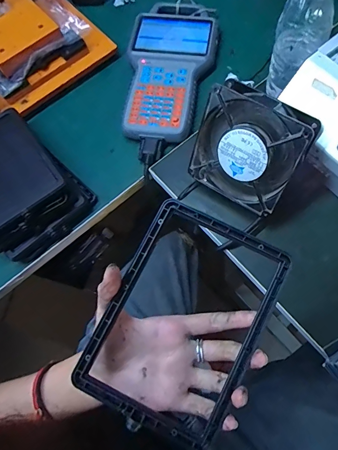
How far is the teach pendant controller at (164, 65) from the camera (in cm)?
50.7
